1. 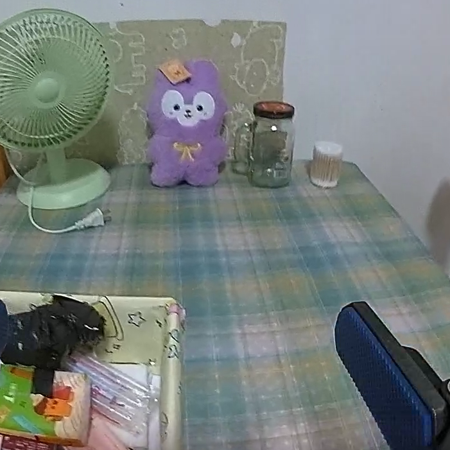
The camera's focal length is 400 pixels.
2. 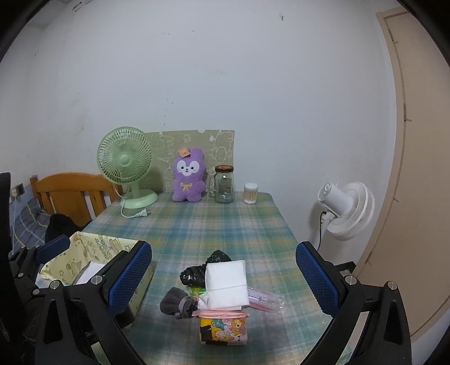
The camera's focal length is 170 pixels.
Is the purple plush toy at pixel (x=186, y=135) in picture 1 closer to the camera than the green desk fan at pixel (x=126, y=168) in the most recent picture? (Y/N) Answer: N
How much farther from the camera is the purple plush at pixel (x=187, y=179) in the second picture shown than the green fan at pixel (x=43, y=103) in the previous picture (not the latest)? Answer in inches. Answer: 5.9 inches
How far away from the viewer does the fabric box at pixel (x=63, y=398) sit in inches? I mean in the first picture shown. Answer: approx. 9.6 inches
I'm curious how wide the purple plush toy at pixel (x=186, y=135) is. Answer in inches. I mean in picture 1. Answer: approx. 5.0 inches
